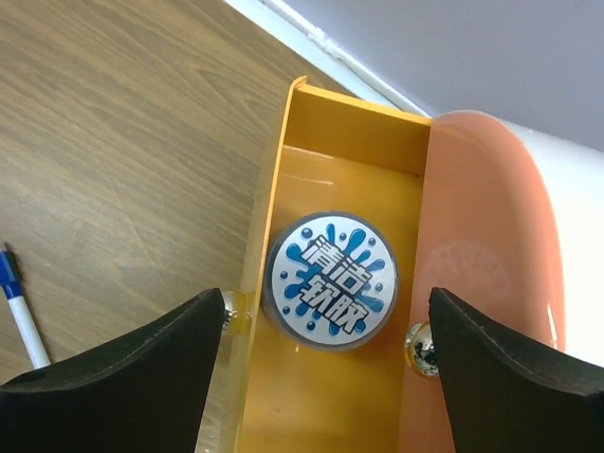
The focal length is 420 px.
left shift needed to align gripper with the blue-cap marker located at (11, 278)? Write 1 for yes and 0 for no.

1

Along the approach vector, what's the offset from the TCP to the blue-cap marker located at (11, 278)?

87 mm

